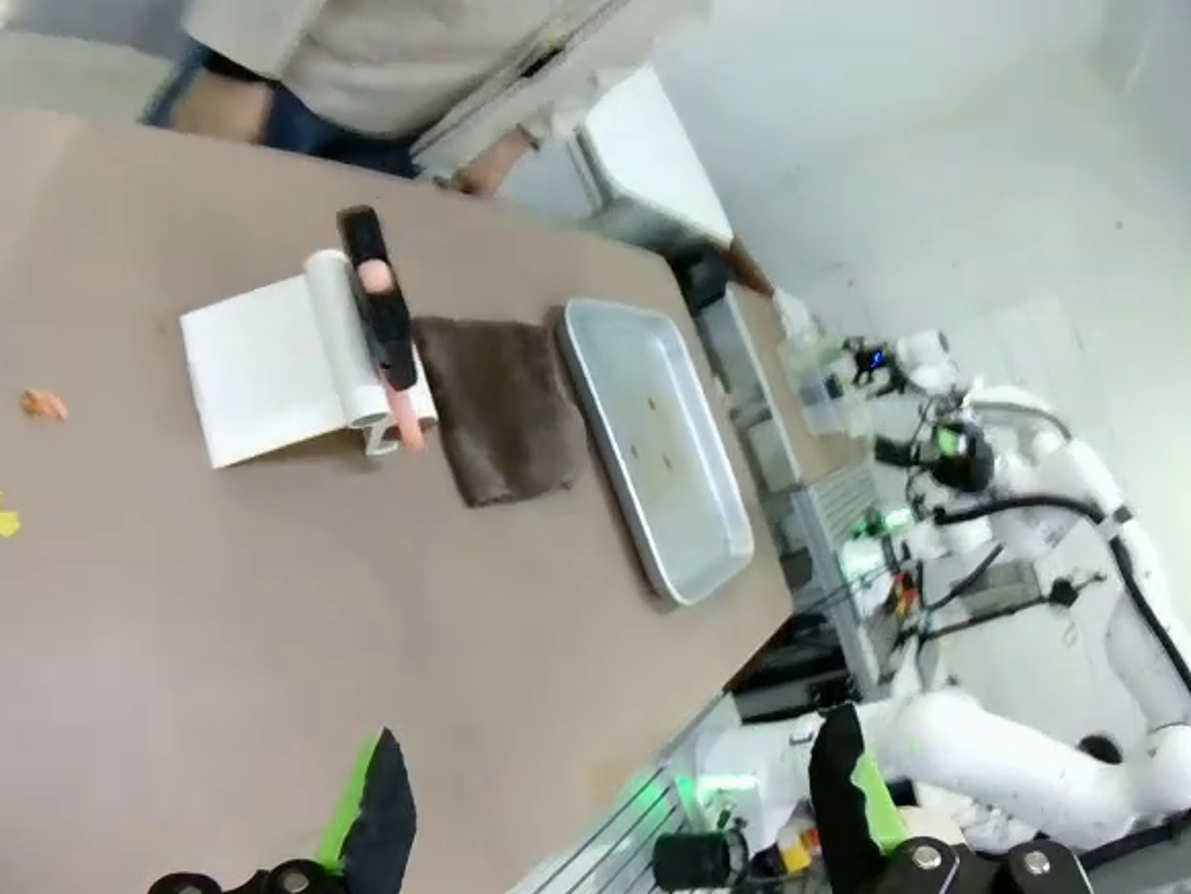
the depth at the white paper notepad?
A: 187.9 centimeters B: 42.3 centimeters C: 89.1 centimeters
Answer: B
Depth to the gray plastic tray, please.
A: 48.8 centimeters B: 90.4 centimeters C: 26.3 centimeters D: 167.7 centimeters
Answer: B
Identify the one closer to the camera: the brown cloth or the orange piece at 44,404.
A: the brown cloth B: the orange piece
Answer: B
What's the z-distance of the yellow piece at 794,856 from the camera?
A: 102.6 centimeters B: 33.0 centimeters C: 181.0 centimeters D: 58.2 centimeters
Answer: A
